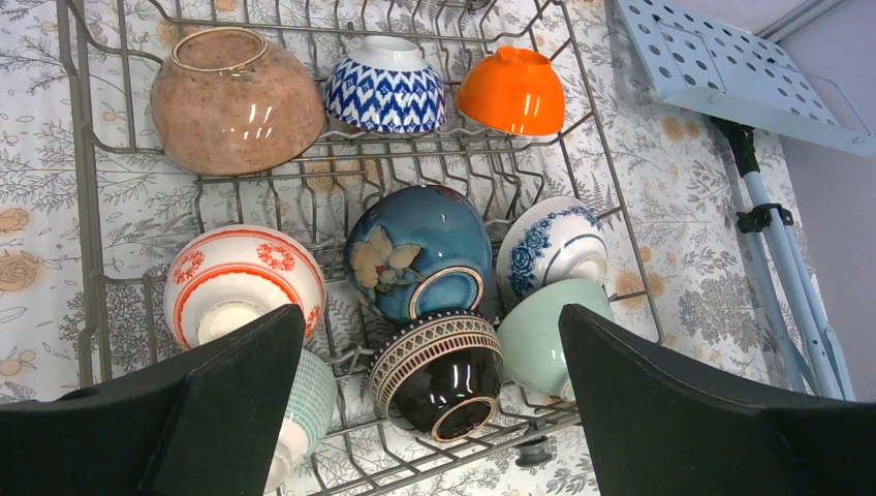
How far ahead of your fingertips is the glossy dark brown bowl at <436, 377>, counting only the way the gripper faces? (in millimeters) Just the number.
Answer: 50
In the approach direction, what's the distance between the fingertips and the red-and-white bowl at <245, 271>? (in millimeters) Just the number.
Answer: 94
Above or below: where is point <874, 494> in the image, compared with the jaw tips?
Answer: Below.
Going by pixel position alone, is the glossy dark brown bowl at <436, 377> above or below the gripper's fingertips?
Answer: Below.
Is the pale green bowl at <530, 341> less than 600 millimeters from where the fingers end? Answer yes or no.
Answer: Yes.
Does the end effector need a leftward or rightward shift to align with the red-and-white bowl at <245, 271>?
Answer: left
